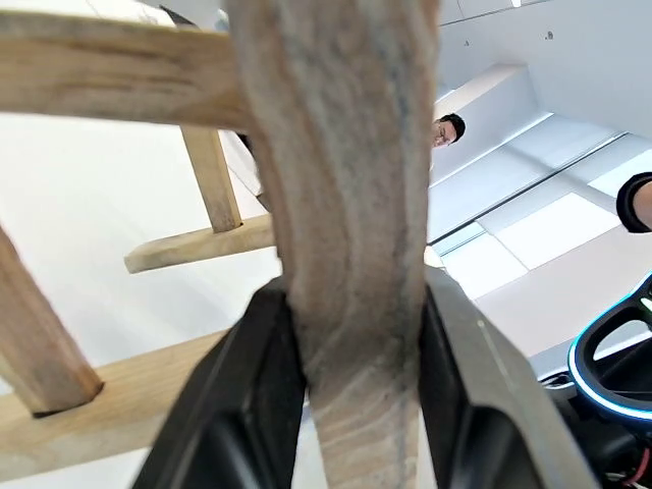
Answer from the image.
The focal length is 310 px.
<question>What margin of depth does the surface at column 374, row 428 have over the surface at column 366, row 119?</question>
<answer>1.2 inches</answer>
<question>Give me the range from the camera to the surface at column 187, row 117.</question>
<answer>2.5 inches</answer>
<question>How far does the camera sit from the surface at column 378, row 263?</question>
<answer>2.5 inches</answer>
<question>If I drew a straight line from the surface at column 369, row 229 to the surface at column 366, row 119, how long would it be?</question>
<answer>0.8 inches</answer>
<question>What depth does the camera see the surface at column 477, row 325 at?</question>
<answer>2.4 inches</answer>
